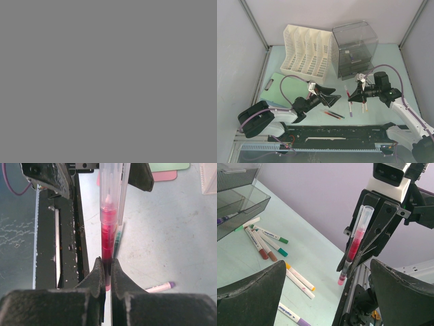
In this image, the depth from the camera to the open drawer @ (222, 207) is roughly 34.3 centimetres.
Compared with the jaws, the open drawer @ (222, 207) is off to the left.
